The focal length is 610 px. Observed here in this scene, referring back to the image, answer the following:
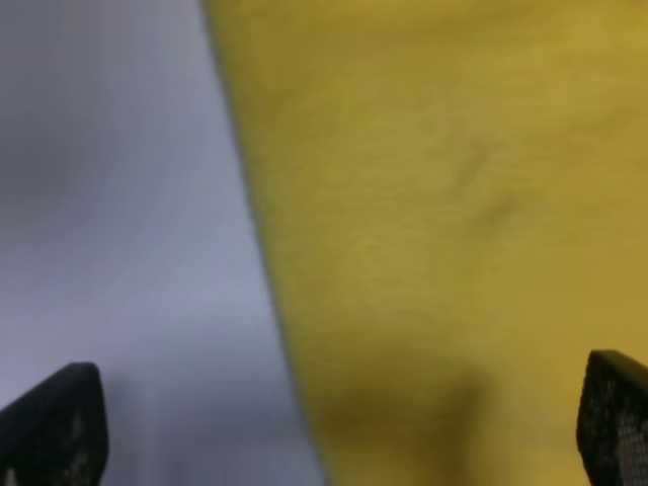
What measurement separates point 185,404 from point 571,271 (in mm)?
116

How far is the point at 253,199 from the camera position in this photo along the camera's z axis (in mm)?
161

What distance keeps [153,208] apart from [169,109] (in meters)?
0.025

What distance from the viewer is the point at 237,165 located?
158 millimetres

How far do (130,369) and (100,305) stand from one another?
0.065 ft

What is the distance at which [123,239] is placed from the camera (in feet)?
0.525

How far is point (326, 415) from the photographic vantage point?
0.591ft

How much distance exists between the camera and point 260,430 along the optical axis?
7.07 inches

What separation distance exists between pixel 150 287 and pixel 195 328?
0.017 meters

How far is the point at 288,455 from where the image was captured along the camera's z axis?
0.599 ft

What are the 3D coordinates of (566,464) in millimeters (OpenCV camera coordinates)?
(74, 68, 193)

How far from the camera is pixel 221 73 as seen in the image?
151mm

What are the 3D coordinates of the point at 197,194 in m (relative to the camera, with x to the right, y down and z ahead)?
(-0.033, -0.013, 0.159)

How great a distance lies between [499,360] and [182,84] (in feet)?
0.383

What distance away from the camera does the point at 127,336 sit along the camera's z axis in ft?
0.549

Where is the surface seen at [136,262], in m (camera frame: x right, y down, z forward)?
(-0.050, 0.005, 0.162)

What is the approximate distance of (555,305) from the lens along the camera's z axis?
0.179 meters

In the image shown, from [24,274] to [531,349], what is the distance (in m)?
0.141
